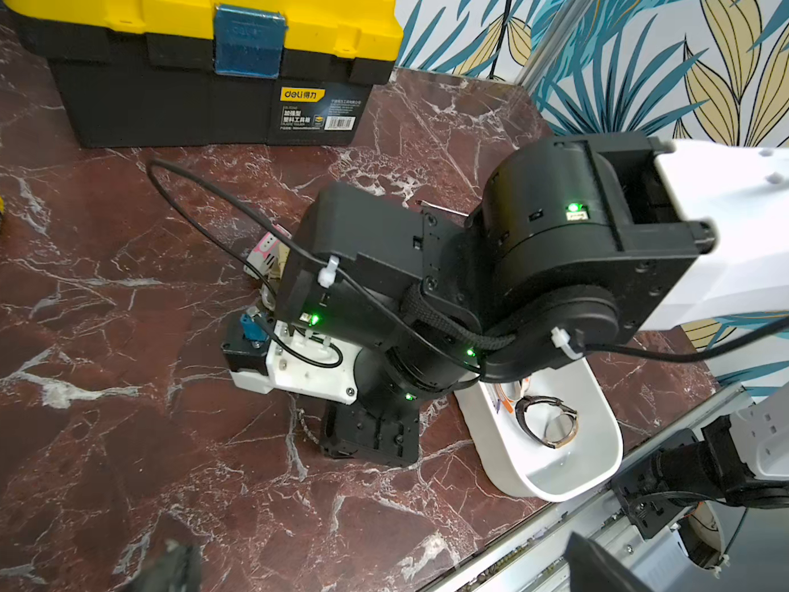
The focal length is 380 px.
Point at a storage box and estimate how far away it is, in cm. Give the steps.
Position in the image: (168, 72)
Endpoints: (53, 73), (390, 73)
Apparent size = 390 − 53 = 337 px
Actual size ≈ 33.5 cm
Depth = focal length × actual size ÷ apparent size = 380 × 33.5 ÷ 337 = 37.8 cm
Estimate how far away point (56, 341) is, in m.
0.322
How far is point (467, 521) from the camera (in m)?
0.389
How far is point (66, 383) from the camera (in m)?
0.312
